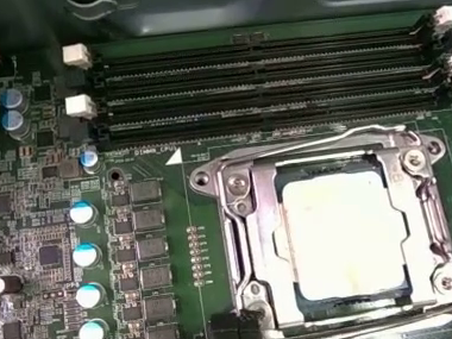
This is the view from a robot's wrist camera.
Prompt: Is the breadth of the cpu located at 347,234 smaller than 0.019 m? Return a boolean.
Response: False

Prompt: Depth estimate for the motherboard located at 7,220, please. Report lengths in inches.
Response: 6.8 in.

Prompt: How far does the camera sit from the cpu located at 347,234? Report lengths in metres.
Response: 0.170 m.

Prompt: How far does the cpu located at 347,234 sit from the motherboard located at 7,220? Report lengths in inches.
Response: 4.9 in.

